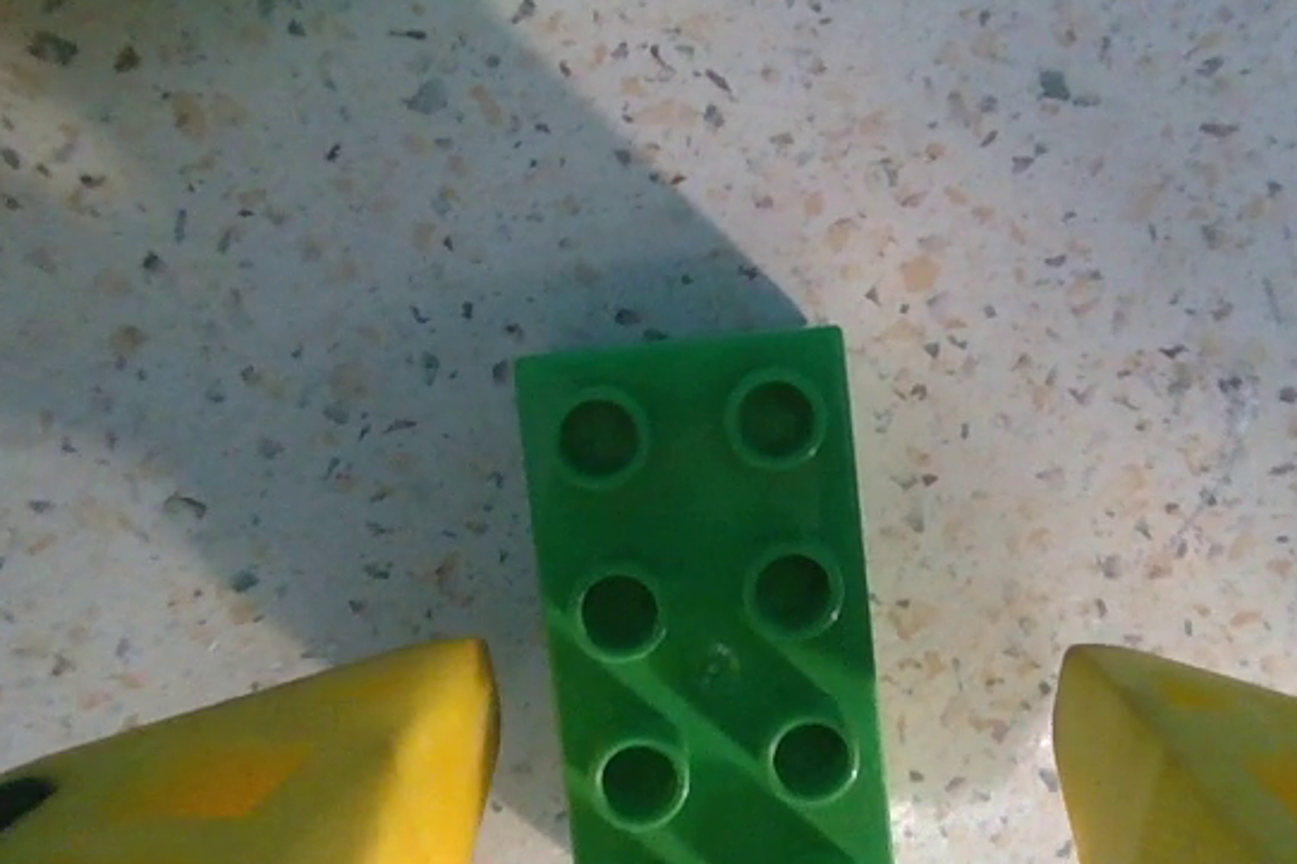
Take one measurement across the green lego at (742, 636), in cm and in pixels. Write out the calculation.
Physical size ≈ 3.0 cm
Opposite edges: (551, 656), (870, 624)
Size in the image = √((870 - 551)² + (656 - 624)²) = 321 px
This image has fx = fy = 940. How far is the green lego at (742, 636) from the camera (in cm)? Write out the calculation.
Depth = focal length × physical size / size in the image = 940 × 3.0 / 321 = 8.8 cm
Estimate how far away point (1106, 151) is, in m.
0.110
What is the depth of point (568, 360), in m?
0.086
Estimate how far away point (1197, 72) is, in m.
0.110
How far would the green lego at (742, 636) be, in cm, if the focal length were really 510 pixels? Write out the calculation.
Depth = focal length × physical size / size in the image = 510 × 3.0 / 321 = 4.8 cm
